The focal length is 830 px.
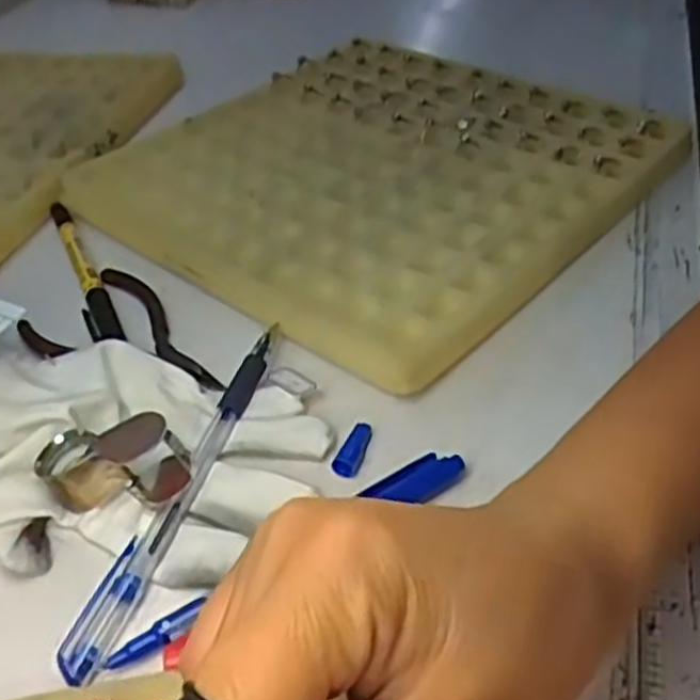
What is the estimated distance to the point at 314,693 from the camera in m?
0.15

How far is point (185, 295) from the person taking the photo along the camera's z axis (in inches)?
16.59

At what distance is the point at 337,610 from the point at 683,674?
15.3 centimetres

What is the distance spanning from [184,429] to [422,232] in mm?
152

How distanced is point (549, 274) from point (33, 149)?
32.7cm

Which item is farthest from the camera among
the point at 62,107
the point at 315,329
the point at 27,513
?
the point at 62,107

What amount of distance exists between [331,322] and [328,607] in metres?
0.22

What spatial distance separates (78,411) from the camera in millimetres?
325

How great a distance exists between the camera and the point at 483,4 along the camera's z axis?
775 mm

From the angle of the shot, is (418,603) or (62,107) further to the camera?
(62,107)

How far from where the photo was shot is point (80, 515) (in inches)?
12.41

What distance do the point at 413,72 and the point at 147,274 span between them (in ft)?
0.77

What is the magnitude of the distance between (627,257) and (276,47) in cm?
43.3

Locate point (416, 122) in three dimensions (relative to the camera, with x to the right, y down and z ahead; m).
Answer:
(0.040, -0.136, 0.490)

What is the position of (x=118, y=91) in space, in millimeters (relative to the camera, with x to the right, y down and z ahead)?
(-155, -174, 557)

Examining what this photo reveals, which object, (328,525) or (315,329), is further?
(315,329)

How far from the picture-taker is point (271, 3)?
0.72 meters

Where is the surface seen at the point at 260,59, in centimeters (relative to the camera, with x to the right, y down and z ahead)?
(-7.9, -26.0, 73.4)

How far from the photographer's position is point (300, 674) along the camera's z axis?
5.76 inches

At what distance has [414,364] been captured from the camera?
0.34 meters

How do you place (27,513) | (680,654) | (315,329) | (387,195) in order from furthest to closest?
(387,195) > (315,329) > (27,513) > (680,654)

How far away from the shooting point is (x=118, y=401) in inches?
13.40

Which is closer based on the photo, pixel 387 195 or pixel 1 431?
pixel 1 431
